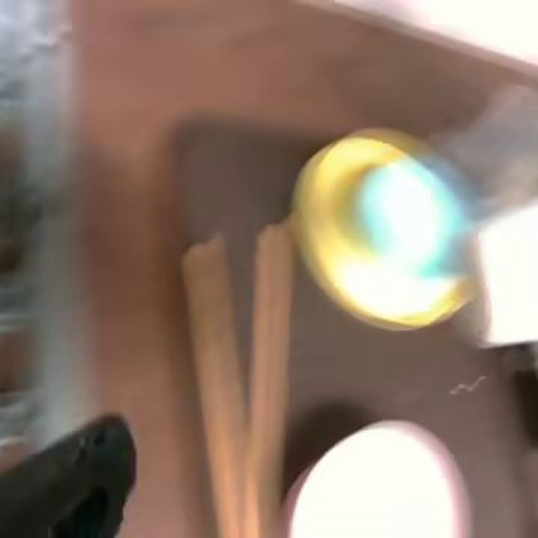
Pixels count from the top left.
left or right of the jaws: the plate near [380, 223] Looks like right.
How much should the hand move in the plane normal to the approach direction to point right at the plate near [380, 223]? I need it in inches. The in-plane displacement from the gripper axis to the plate near [380, 223] amounts to 1.4 in to the right and 3.0 in down.
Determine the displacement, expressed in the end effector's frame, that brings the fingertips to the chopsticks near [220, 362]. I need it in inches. Measured from the fingertips in the gripper's frame, the chopsticks near [220, 362] lies 3.2 in to the left, 5.3 in down and 8.1 in forward.
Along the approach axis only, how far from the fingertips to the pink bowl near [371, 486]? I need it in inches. Around 6.8 in to go.
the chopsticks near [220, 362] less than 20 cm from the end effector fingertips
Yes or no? no
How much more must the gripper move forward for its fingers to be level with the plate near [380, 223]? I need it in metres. 0.322 m.
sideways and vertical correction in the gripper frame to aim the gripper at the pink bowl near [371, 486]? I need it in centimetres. The sideways and vertical offset from the gripper's axis to the pink bowl near [371, 486] is 2.4 cm to the right and 21.9 cm down.
